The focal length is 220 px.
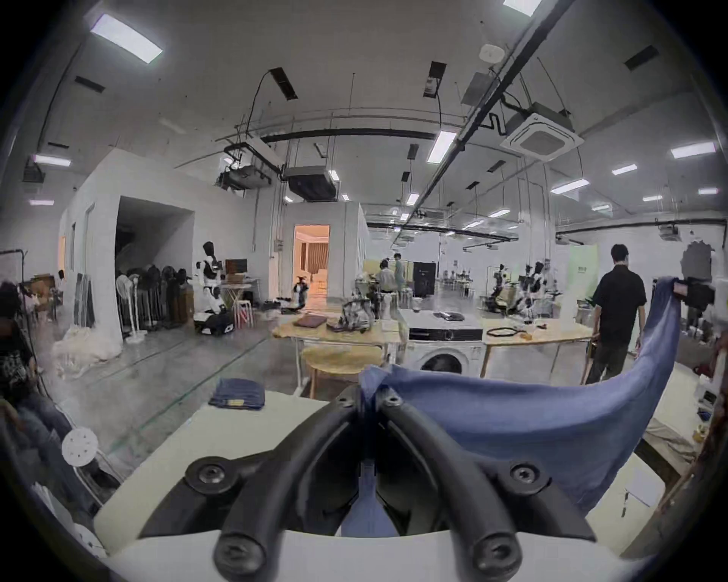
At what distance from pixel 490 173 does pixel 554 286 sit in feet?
15.97

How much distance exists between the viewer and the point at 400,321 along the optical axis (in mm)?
1760

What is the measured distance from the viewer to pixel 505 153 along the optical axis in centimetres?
497.0

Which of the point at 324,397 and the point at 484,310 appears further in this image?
the point at 484,310

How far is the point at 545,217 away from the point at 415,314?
21.198 feet

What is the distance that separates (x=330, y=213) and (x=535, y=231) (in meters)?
6.33

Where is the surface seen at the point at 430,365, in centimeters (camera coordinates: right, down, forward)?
(49.5, 54.7, 150.0)

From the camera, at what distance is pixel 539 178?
15.352 feet

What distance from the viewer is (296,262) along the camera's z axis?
6.47 metres

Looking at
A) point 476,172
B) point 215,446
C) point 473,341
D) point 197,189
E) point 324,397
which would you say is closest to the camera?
point 215,446

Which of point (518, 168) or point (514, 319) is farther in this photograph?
point (518, 168)

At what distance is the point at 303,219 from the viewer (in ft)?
20.21

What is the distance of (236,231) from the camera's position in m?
5.02

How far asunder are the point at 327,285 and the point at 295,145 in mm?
4401

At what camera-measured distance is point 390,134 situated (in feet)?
10.50

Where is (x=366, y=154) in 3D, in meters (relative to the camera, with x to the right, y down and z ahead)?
(0.062, -4.787, 6.592)

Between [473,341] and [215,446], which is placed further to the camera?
[473,341]

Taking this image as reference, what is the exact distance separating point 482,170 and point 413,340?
823.9 centimetres

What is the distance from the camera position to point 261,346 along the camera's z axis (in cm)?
288.7

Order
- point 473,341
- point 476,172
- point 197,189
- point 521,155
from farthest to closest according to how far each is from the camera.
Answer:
point 476,172 → point 521,155 → point 197,189 → point 473,341

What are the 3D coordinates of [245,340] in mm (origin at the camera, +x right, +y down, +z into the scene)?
(-1893, 774, 3063)

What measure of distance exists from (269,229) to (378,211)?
15.277 ft

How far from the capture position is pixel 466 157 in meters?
5.84
